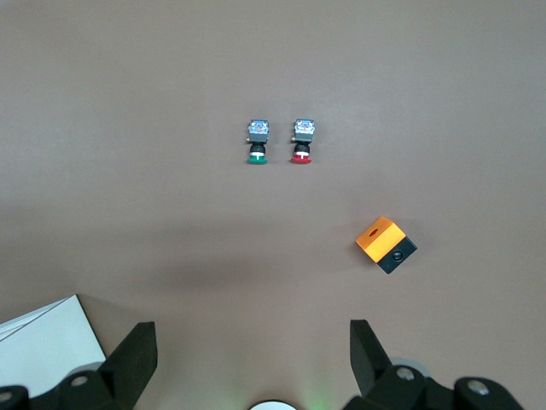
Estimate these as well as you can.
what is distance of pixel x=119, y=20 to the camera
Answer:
about 24.2 inches
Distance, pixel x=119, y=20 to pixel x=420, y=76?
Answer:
about 22.6 inches
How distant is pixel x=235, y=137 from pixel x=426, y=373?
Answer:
about 25.0 inches
